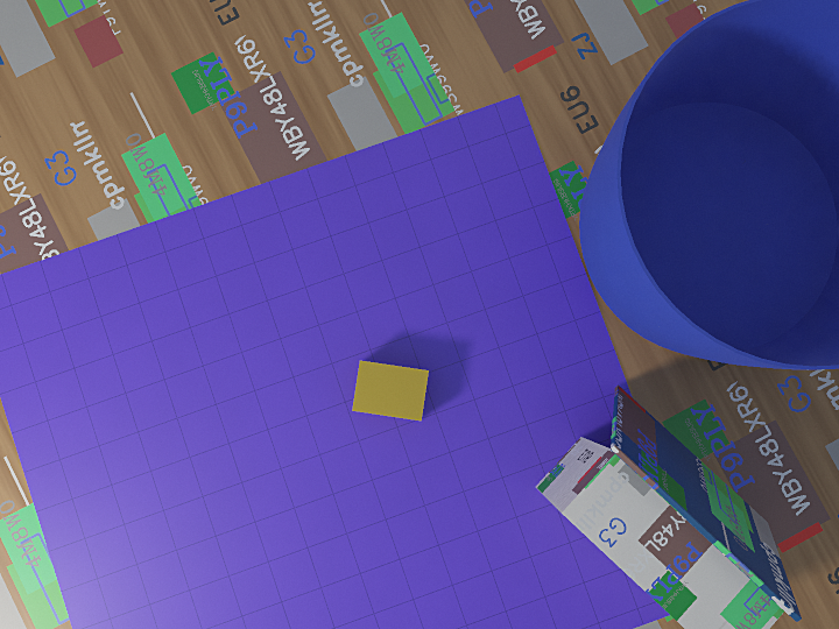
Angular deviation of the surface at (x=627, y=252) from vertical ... 0 degrees
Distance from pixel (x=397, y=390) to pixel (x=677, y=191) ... 0.25 m
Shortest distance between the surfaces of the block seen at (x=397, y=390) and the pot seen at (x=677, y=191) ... 0.13 m
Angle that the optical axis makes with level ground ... 86 degrees
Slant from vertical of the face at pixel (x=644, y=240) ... 90 degrees
